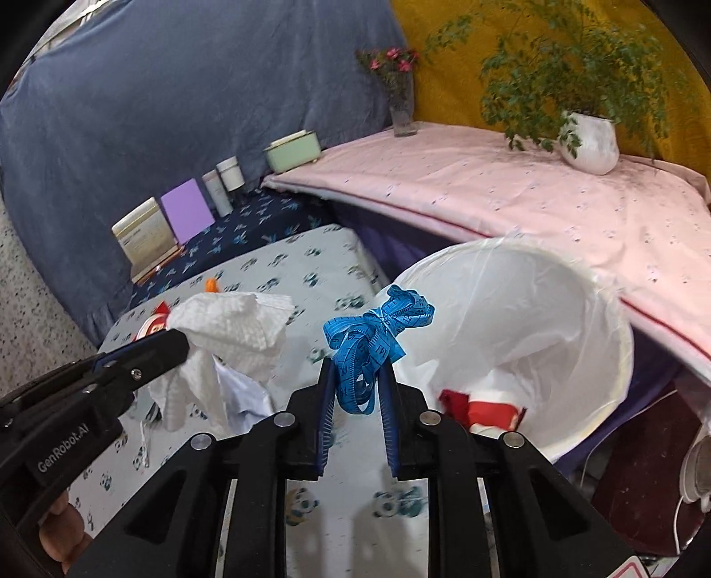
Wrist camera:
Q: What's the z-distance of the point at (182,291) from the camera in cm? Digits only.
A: 49.8
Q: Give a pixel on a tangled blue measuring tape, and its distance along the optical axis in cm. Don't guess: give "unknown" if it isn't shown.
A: (378,329), 12.5 cm
